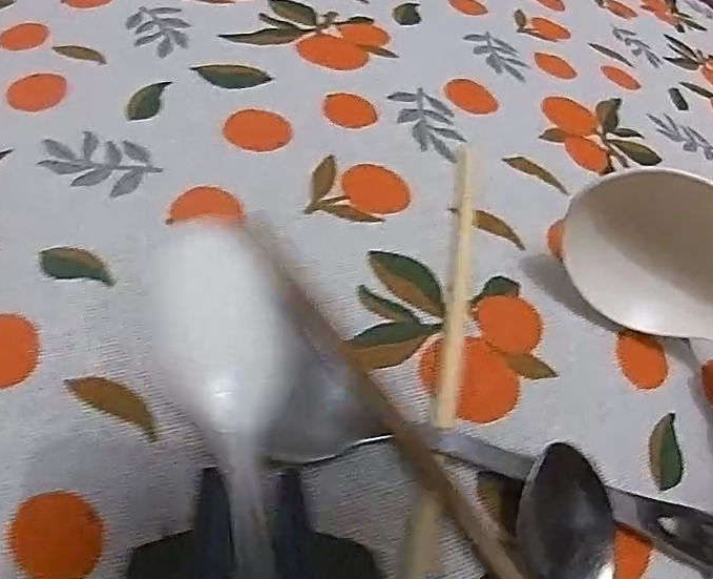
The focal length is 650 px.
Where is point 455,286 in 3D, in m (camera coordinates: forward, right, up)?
(0.176, 0.027, 0.001)

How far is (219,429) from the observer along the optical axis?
0.140m

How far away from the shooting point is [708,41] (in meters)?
0.360

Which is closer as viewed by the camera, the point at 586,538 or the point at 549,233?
the point at 586,538

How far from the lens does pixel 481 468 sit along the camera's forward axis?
0.149m

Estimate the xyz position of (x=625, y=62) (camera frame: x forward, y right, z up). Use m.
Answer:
(0.297, 0.141, 0.116)

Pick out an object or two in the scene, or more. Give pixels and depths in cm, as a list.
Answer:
- pale chopstick [448, 328]: 16.8 cm
- white plastic spoon [221, 328]: 15.5 cm
- orange-print tablecloth [253, 54]: 22.7 cm
- small metal spoon [568, 539]: 12.9 cm
- larger metal spoon [326, 413]: 14.7 cm
- dark wooden chopstick [420, 454]: 14.4 cm

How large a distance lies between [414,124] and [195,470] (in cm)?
14.1

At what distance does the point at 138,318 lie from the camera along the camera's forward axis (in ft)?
0.497

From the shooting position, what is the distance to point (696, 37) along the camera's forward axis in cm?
35.7

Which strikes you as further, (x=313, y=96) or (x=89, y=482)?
(x=313, y=96)

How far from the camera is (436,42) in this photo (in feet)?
0.851

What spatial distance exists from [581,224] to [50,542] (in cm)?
14.9

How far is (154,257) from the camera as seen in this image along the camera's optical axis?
0.163 m

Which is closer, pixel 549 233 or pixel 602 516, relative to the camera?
pixel 602 516

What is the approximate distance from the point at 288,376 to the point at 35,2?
19.9cm

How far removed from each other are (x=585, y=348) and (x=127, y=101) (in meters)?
0.163

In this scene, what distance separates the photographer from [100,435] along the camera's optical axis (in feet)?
0.432
